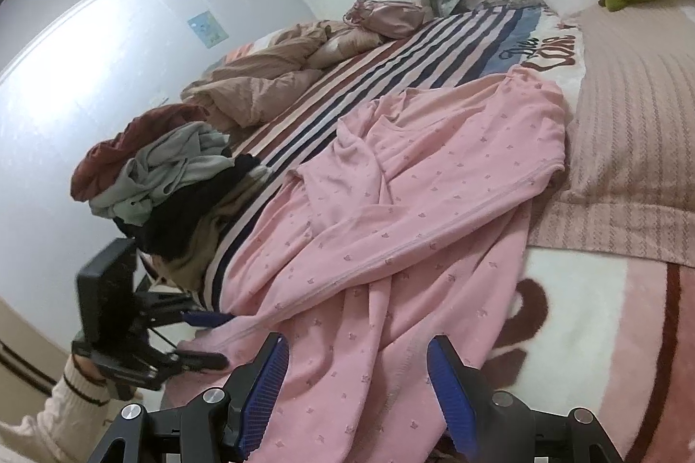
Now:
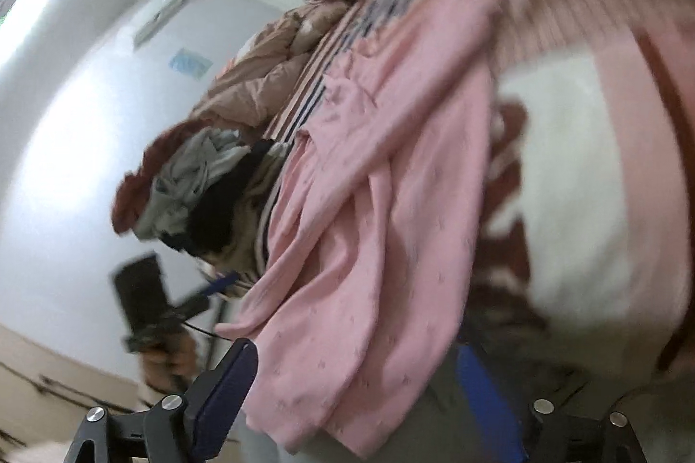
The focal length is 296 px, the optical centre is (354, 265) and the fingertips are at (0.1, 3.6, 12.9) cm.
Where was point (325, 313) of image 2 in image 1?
[292, 420]
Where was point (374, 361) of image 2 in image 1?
out of view
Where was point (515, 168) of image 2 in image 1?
[516, 361]
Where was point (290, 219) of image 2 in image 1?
[263, 279]
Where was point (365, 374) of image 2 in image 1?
out of view
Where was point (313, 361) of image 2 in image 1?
out of view
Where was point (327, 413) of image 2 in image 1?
out of view
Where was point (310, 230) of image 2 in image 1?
[288, 309]
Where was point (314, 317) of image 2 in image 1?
[280, 419]
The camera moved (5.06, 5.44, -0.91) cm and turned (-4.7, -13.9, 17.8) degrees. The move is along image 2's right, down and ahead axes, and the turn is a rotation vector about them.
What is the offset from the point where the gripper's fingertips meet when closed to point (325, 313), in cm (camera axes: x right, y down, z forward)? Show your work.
Match in image 1: (292, 420)
Lens distortion: large, but it mostly cancels out here
With the camera's turn undone = (292, 420) rotated by (4.7, 13.9, -17.8) degrees = (409, 390)
Shift in x = 409 - 325 = 84 px
Pixels from centre = 409 - 354 = 55 px
Depth = (focal length * move right - pixels from centre * move ahead) / shift = (296 * 5.06 - 55 * (-0.91)) / 84 = (1497.76 - (-50.05)) / 84 = 1547.81 / 84 = 18.4 cm
Right of the camera = (x - centre x) * depth / focal length = (325 - 354) * 18.4 / 296 = -1.8 cm
Down from the camera = (y - centre y) * depth / focal length = (313 - 265) * 18.4 / 296 = 3.0 cm
From the fingertips = (right, down, depth) - fingertips = (-1.8, 3.0, 18.4) - (0.1, 3.6, 12.9) = (-1.9, -0.6, 5.5) cm
Would the fingertips close on that exact spot? no
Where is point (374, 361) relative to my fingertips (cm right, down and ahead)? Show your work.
Match in image 1: out of view, so can't triangulate
Depth by eye ~ 14.9 cm
Right of the camera ~ 1.0 cm
Down from the camera ~ 5.0 cm
From the fingertips = (right, down, depth) - fingertips = (1.0, 5.0, 14.9) - (0.1, 3.6, 12.9) = (0.9, 1.4, 2.0) cm
Would the fingertips close on that exact spot? no
